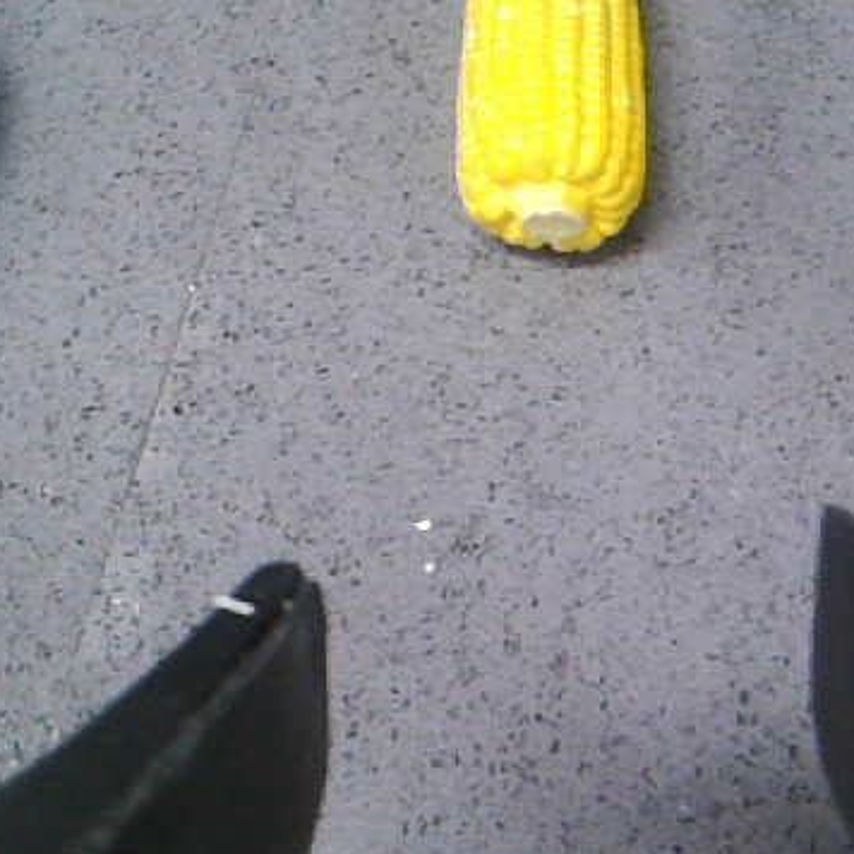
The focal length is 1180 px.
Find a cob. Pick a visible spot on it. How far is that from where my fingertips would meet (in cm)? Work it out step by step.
Where the fingertips would meet: at (584, 641), depth ≈ 11.7 cm
Cob: at (552, 68), depth ≈ 30.8 cm
Forward = object depth - fingertip depth = 30.8 - 11.7 = 19.1 cm
Right of the fingertips ≈ -0.3 cm
Down from the fingertips ≈ -9.7 cm
Straight-line distance = sqrt(forward^2 + right^2 + down^2) = sqrt(19.1^2 + (-0.3)^2 + (-9.7)^2) = 21.4 cm
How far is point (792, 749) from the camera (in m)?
0.258
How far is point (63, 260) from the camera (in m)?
0.329
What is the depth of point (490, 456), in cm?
29.7
